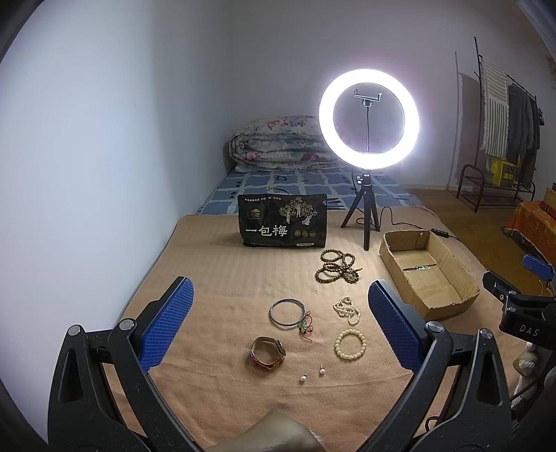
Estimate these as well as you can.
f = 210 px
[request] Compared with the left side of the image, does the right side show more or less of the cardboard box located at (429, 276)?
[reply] more
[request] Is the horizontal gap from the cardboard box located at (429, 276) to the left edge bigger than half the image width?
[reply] yes
